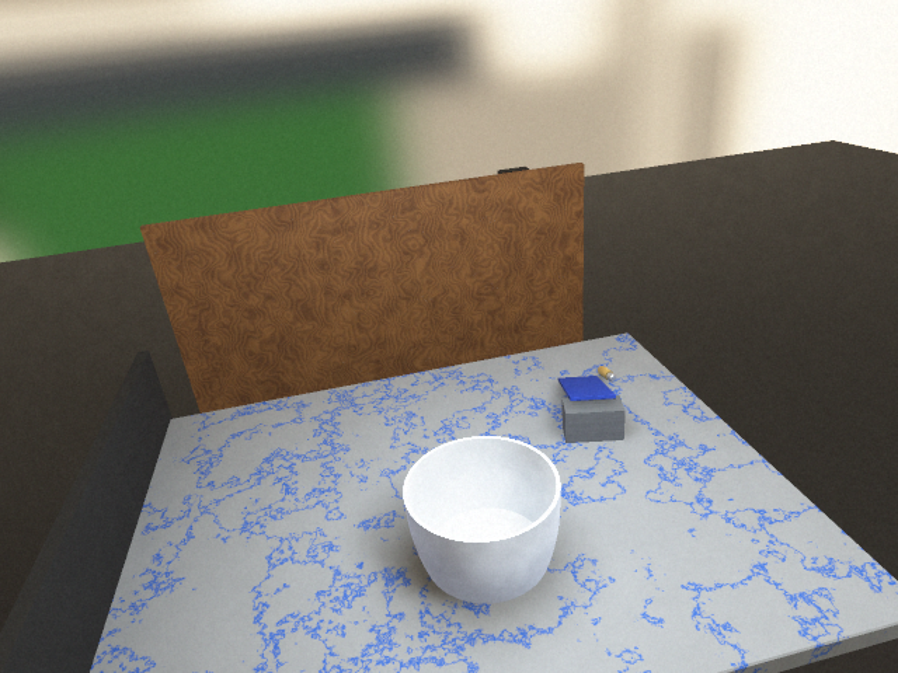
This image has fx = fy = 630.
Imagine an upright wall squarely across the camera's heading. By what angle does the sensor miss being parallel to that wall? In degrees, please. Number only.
27
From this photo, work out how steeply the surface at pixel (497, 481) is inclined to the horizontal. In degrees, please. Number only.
81
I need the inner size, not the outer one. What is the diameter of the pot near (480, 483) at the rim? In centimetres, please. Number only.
19.2
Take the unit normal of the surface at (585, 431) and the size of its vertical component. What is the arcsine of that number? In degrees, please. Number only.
0
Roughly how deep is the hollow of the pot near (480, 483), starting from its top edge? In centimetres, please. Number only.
11.7
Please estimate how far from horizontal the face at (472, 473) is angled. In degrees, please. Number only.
84
